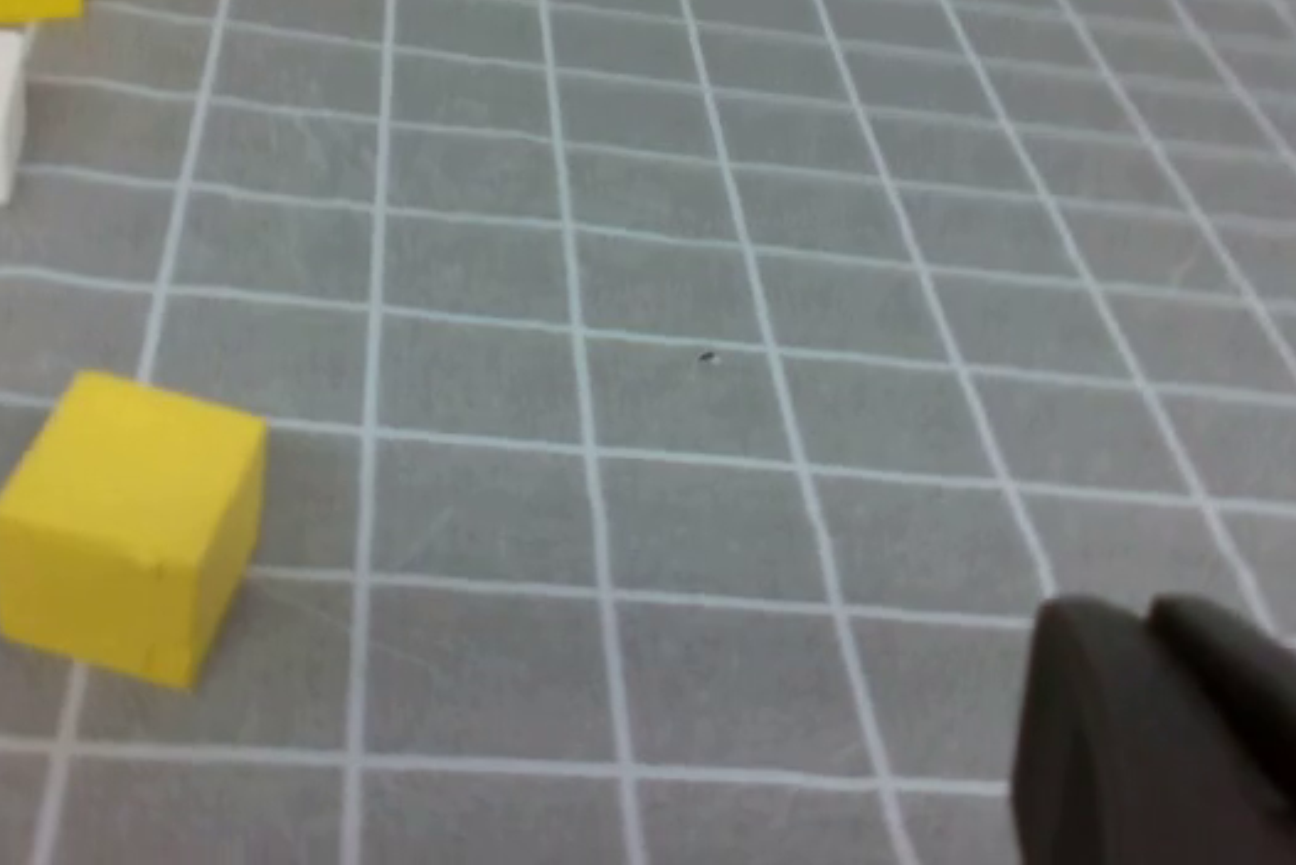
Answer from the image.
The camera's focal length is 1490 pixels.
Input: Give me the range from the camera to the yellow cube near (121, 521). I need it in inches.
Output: About 9.6 inches.
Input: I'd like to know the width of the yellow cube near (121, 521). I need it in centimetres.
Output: About 4.5 centimetres.
